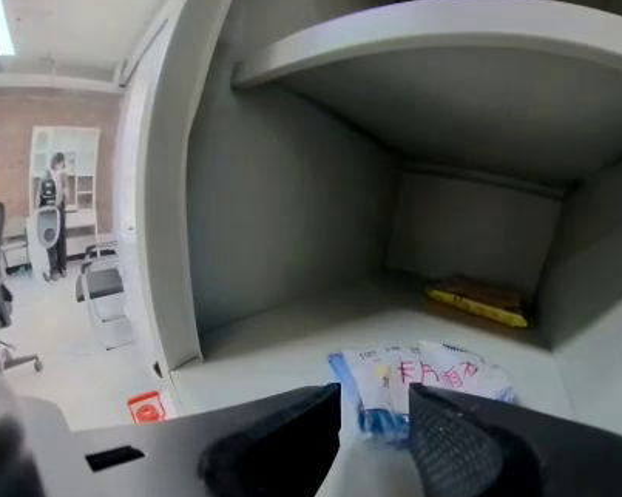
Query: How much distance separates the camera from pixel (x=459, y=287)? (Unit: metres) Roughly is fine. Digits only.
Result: 0.29
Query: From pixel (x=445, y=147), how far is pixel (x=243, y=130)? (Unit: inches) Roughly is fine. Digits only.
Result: 9
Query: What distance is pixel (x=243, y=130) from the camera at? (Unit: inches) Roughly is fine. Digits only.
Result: 7
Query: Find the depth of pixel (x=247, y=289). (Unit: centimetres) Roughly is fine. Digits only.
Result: 22
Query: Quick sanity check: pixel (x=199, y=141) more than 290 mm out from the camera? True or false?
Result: False.
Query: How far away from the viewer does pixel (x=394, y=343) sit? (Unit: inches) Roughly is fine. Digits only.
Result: 7
